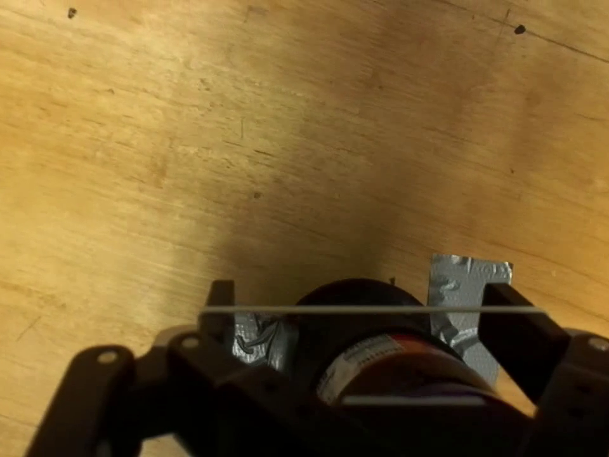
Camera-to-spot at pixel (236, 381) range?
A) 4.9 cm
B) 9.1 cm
B
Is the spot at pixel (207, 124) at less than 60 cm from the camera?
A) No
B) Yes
B
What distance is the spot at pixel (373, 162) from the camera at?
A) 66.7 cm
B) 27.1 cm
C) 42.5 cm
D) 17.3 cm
B
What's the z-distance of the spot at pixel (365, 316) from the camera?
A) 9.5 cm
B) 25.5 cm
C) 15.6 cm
B
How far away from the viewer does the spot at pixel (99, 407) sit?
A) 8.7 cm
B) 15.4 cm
A
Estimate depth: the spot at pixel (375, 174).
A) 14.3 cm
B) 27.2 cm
B
